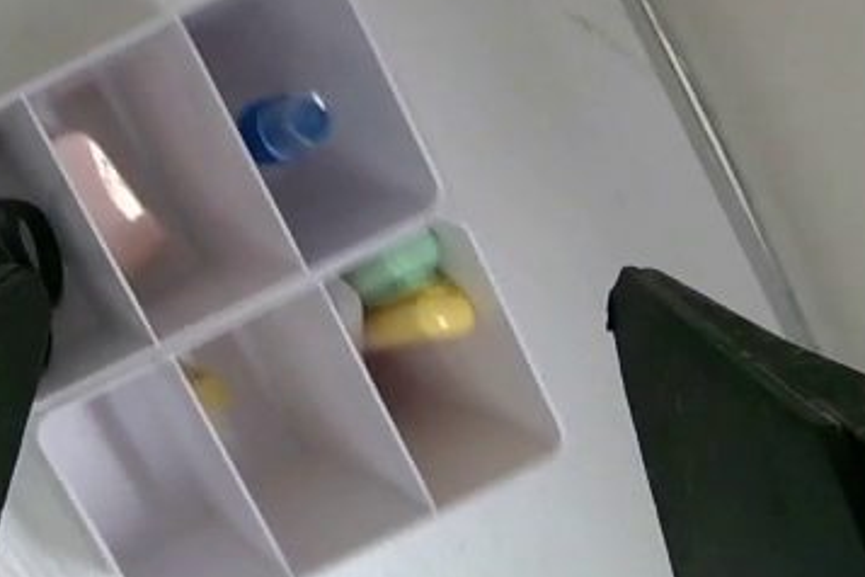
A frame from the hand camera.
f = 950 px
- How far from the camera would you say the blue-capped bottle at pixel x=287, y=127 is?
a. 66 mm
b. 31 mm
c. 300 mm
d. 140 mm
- c.
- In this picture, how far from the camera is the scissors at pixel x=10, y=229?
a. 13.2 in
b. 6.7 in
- a.
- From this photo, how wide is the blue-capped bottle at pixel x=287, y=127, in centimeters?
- 2.2 cm
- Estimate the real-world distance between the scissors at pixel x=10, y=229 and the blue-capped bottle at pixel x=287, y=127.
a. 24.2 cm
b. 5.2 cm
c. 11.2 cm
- c.
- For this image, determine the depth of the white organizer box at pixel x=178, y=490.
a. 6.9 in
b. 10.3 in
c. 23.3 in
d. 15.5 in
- d.
